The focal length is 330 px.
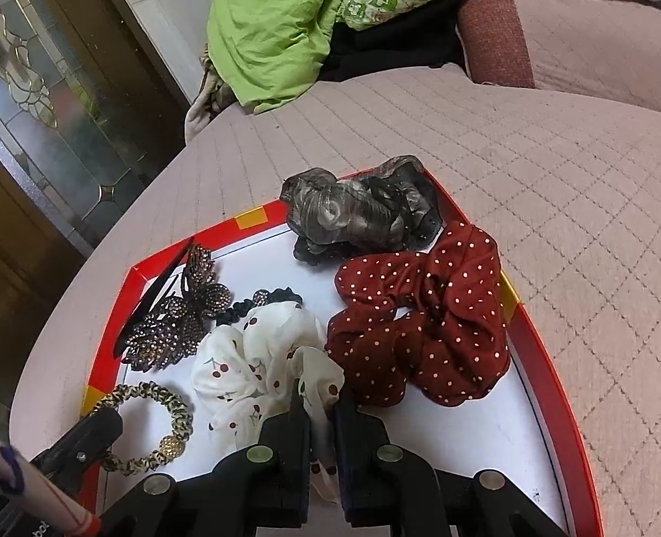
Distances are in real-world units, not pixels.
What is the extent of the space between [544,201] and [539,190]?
15 mm

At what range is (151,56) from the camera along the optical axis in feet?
2.504

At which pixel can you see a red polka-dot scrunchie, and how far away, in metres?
[424,314], 0.132 metres

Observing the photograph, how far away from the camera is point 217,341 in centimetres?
13.5

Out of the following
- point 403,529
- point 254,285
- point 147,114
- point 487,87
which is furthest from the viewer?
point 147,114

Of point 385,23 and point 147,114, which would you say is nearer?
point 385,23

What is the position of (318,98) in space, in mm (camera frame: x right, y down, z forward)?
(-16, -267, 474)

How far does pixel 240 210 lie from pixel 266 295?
0.151m

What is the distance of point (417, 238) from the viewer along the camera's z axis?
0.576 ft

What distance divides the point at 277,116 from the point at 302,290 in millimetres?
380

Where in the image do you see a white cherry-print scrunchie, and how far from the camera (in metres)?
(262, 362), 0.128 metres

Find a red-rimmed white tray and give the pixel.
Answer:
(558, 378)

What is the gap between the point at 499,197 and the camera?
223mm

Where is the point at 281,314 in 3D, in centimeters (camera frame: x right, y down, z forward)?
(-2.1, 1.9, 13.6)

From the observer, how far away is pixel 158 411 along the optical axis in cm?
17.3

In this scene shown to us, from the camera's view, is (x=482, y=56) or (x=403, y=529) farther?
(x=482, y=56)

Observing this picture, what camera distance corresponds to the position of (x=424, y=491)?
2.21 inches

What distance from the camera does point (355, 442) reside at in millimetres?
77

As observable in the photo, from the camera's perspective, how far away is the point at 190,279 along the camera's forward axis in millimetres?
199

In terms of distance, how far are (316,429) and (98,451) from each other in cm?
11.9
